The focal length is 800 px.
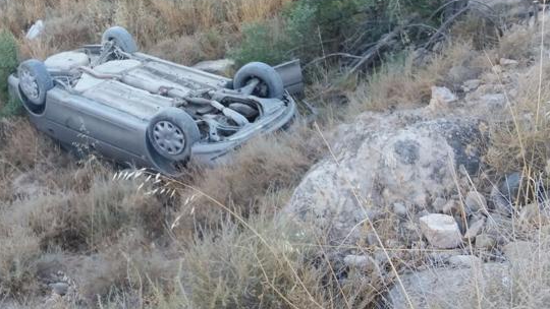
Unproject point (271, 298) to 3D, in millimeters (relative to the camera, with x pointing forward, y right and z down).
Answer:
(3915, -17, 707)

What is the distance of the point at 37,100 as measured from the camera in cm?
744

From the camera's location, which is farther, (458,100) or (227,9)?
(227,9)

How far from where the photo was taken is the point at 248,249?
403 cm

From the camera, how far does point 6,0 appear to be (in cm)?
1045

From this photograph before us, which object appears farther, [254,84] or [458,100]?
[254,84]

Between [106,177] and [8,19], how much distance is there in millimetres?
4239

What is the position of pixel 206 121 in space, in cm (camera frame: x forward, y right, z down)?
(662, -57, -27)

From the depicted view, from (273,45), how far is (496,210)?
4.66 meters

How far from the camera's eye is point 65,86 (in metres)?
7.38

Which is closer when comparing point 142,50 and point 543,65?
point 543,65

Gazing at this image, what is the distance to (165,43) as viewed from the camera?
30.8 feet

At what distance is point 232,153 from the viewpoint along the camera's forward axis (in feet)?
20.2

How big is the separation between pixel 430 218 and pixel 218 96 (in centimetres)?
314

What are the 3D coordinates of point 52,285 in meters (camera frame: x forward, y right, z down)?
(5.29, -1.48, 0.87)

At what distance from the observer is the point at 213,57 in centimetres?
926

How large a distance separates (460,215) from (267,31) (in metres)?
4.63

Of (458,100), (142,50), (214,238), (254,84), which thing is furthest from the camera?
(142,50)

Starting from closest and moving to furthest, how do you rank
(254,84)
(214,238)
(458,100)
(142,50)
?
1. (214,238)
2. (458,100)
3. (254,84)
4. (142,50)

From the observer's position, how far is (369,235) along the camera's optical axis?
4332 millimetres

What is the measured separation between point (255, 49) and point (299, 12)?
598 millimetres

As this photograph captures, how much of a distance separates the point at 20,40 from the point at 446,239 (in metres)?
6.99

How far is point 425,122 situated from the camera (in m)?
5.11
